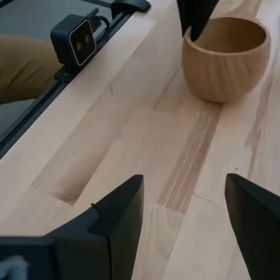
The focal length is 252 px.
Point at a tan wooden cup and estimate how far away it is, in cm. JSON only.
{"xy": [225, 57], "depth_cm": 25.1}
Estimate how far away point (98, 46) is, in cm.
35.0
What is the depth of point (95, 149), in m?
0.255
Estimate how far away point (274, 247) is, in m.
0.068
